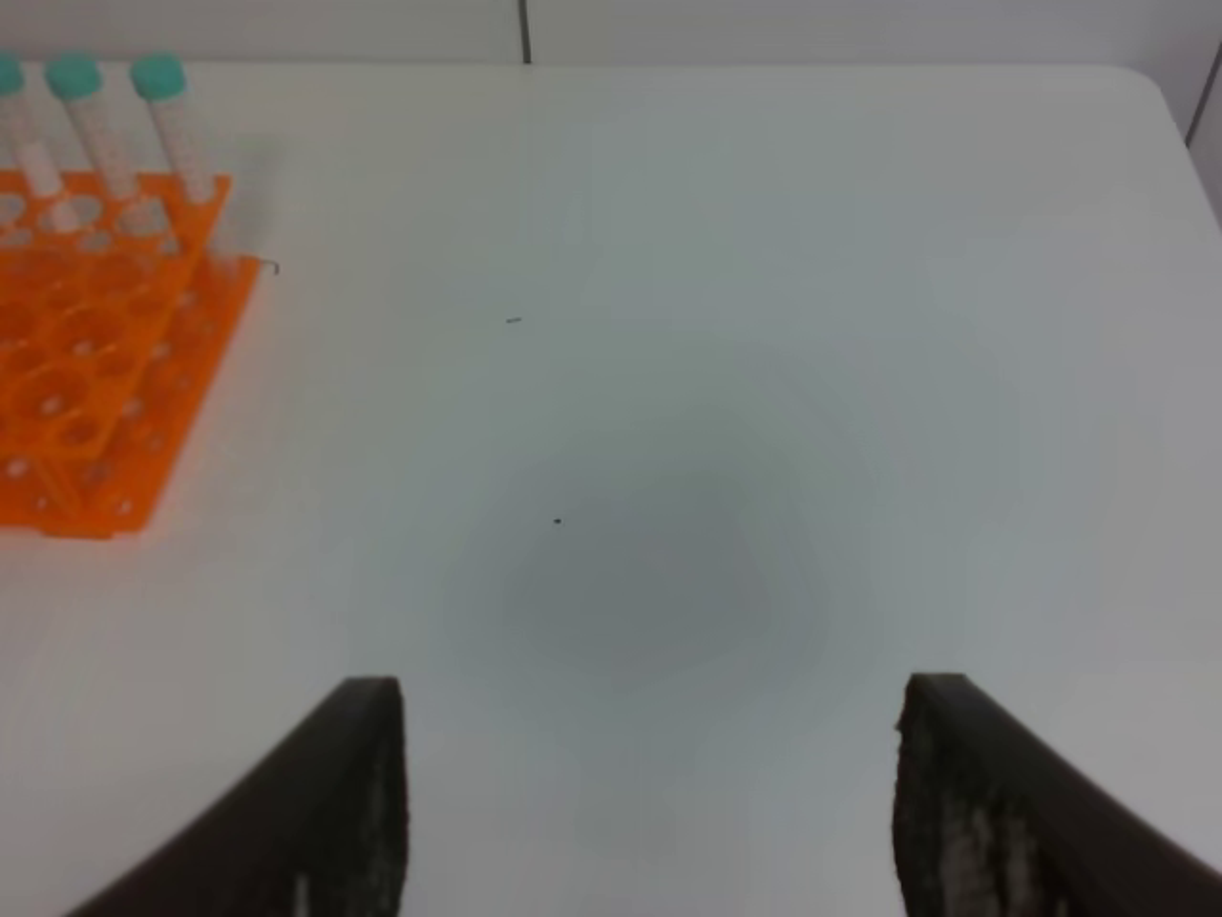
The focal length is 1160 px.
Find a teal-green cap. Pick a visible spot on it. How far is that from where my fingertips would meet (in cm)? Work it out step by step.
Where the fingertips would meet: pixel (638, 748), depth ~ 12.0 cm
Teal-green cap: pixel (159, 77), depth ~ 47.4 cm
Ahead = object depth - fingertip depth = 47.4 - 12.0 = 35.4 cm
Right of the fingertips ~ -18.6 cm
Down from the fingertips ~ -18.4 cm
Distance = sqrt(ahead**2 + right**2 + down**2) = sqrt(35.4**2 + (-18.6)**2 + (-18.4)**2) = 44.0 cm
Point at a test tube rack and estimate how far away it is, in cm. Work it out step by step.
Location: (117, 323)
Edge pixels: (129, 235), (129, 532)
Apparent span = 532 - 235 = 297 px
Physical span ~ 12.8 cm
Depth = focal length * physical span / apparent span = 1160 * 12.8 / 297 = 50.0 cm
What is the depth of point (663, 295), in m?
0.548
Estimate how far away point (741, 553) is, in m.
0.450
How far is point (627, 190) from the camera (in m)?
0.601
